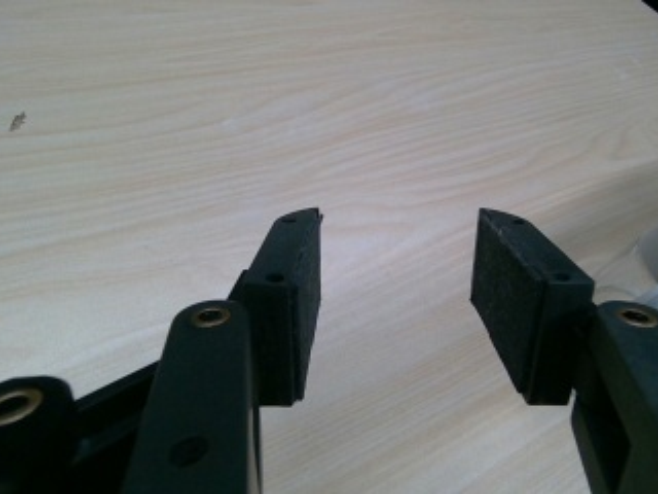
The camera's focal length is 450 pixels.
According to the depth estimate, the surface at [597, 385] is 2.8 inches from the camera.
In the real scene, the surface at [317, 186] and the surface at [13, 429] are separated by 9.0 inches, point to point.
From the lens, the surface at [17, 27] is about 12.4 inches away.
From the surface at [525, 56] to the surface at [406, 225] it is 10.2 inches.
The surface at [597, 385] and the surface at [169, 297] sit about 7.7 inches from each other.
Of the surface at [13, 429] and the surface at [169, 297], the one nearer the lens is the surface at [13, 429].
